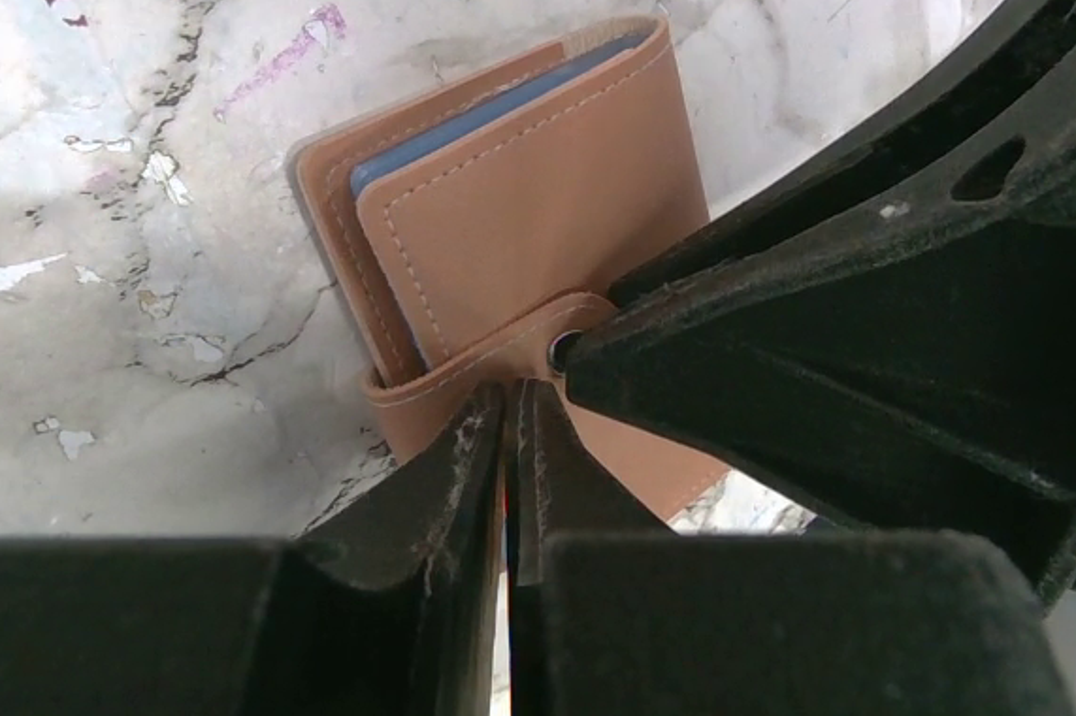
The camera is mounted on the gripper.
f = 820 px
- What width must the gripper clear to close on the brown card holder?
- Approx. 4.9cm
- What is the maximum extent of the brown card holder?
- Approx. 7.5cm
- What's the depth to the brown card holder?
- Approx. 14.1cm
